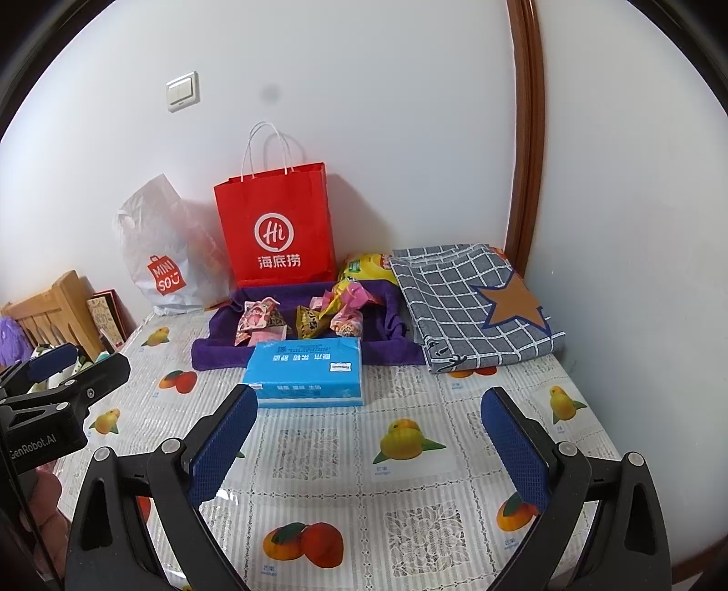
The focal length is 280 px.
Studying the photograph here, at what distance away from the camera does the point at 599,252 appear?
38.8 centimetres

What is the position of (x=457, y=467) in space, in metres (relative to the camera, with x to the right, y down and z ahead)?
(0.100, 0.180, 0.272)

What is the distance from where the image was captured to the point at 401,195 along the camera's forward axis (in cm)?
60.8

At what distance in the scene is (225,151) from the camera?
1.646ft

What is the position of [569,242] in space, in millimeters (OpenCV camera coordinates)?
(426, -143, 476)

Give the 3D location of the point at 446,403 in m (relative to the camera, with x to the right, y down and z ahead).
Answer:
(0.103, 0.128, 0.356)

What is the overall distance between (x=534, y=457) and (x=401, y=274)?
0.49 meters

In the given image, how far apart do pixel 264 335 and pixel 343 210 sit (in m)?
0.34

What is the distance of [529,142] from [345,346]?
2.011 ft

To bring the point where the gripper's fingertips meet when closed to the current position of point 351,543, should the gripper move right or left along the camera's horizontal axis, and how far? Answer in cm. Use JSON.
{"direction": "left", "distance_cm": 2.0}

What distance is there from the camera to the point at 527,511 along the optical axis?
20.8 cm

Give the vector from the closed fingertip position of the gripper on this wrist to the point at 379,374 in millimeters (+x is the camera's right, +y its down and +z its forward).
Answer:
(13, 60, 281)

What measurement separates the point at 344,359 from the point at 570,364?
501mm

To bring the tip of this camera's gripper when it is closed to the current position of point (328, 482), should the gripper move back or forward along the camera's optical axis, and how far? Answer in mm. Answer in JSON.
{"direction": "forward", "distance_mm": 135}

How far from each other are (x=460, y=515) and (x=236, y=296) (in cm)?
55.9

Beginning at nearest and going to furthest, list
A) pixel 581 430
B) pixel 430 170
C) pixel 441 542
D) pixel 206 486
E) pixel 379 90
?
1. pixel 206 486
2. pixel 441 542
3. pixel 581 430
4. pixel 379 90
5. pixel 430 170

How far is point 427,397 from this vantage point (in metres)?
0.37

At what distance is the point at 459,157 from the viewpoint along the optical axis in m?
0.56

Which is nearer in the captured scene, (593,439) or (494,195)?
(593,439)

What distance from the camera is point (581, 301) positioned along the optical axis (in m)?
0.46

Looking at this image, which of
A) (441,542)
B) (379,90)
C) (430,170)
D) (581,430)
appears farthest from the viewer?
(430,170)

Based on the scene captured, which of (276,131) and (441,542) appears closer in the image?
(441,542)

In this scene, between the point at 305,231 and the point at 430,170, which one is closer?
the point at 305,231

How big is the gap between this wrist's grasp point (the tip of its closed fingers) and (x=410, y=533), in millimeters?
210

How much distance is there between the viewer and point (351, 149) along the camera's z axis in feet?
1.76

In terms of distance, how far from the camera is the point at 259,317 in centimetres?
45.4

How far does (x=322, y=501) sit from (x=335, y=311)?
0.30 m
